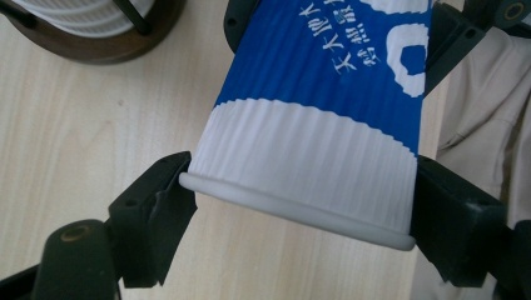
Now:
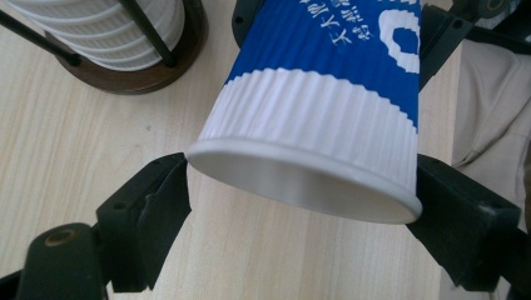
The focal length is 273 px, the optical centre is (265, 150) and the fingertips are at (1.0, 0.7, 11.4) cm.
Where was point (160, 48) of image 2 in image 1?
[131, 12]
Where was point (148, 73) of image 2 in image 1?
[118, 41]
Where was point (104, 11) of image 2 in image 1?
out of view
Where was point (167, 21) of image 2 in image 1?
out of view
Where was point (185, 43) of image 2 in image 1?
[161, 7]
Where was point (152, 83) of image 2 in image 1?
[123, 52]
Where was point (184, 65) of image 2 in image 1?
[160, 34]
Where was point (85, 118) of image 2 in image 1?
[47, 89]
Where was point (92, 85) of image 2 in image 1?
[52, 52]
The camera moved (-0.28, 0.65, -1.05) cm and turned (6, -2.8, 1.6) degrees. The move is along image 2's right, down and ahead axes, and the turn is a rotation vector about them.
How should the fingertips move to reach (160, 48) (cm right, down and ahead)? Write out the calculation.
Match in image 1: (131, 12)
Lens distortion: small, but the parallax is too slight for a reliable depth
Estimated depth ≈ 16.2 cm
Right of the camera = (x − centre x) × depth / focal length = (160 − 265) × 16.2 / 273 = -6.2 cm
Down from the camera = (y − centre y) × depth / focal length = (48 − 150) × 16.2 / 273 = -6.1 cm
Offset = (right, down, depth) − fingertips = (-6.2, -6.1, 16.2) − (1.0, 0.7, 11.4) = (-7.2, -6.8, 4.8) cm
Is that point where the fingertips would close? no
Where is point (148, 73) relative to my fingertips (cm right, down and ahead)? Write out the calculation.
Match in image 1: (118, 41)
Lens distortion: small
With the camera's turn undone = (118, 41) rotated by (-6, 2.8, -1.6) degrees = (137, 79)
Parallax in x = 137 − 148 = -11 px
Pixels from centre = 137 − 265 = -128 px
Depth = (focal length × move right − pixels from centre × move ahead) / parallax = (273 × (-0.28) − (-128) × (-1.05)) / (-11) = (-76.44 − 134.4) / (-11) = -210.84 / (-11) = 19.2 cm
Right of the camera ≈ -8.3 cm
Down from the camera ≈ -5.5 cm
Offset = (right, down, depth) − fingertips = (-8.3, -5.5, 19.2) − (1.0, 0.7, 11.4) = (-9.3, -6.2, 7.8) cm
Is that point where the fingertips would close? no
